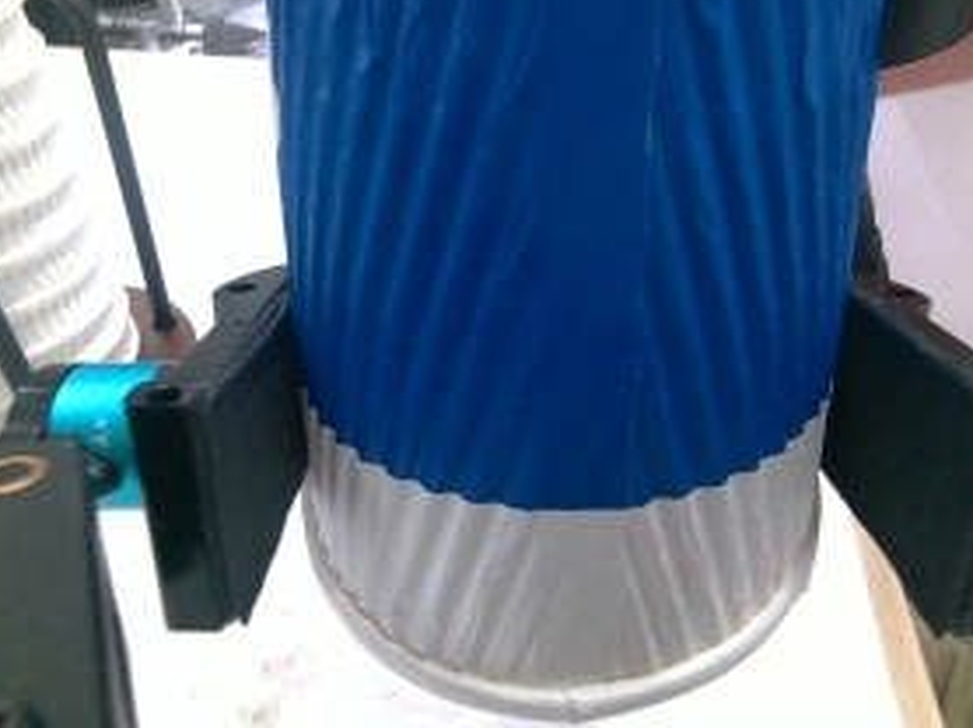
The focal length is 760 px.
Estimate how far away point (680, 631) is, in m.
0.078
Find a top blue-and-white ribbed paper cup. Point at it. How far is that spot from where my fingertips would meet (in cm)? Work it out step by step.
Where the fingertips would meet: pixel (560, 349), depth ≈ 11.2 cm
Top blue-and-white ribbed paper cup: pixel (575, 61), depth ≈ 5.8 cm
Ahead = object depth - fingertip depth = 5.8 - 11.2 = -5.4 cm
Right of the fingertips ≈ -0.4 cm
Down from the fingertips ≈ -2.5 cm
Total distance = √(ahead² + right² + down²) = √((-5.4)² + (-0.4)² + (-2.5)²) = 6.0 cm
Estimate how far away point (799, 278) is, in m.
0.071
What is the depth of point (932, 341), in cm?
7.7
